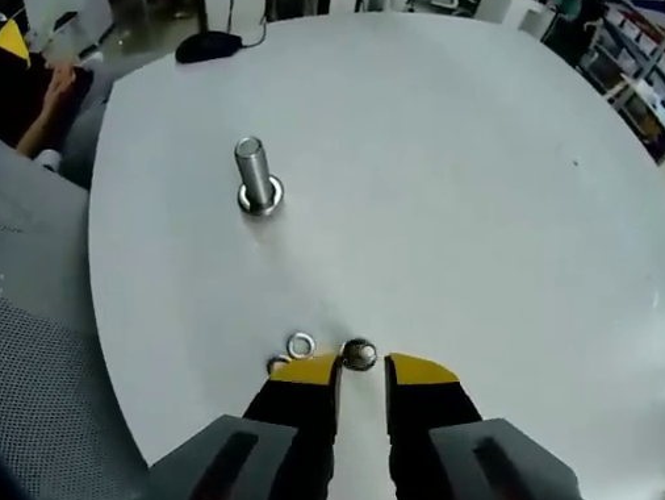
Using depth, how far is the spot at pixel x=160, y=394 from the stud at pixel x=256, y=173?
(a) 17 centimeters (b) 31 centimeters
Answer: (a) 17 centimeters
Need the farther of the white tabletop at pixel x=465, y=182 and the stud at pixel x=256, y=173 from the camera.
(a) the stud (b) the white tabletop
Answer: (b) the white tabletop
The spot at pixel x=394, y=105 farther than the spot at pixel x=532, y=311 by?
(a) 9 centimeters (b) 3 centimeters (c) 6 centimeters (d) 4 centimeters
Answer: (a) 9 centimeters
What's the depth of the spot at pixel x=192, y=344 in this frame?
(a) 10 centimeters (b) 17 centimeters
Answer: (b) 17 centimeters
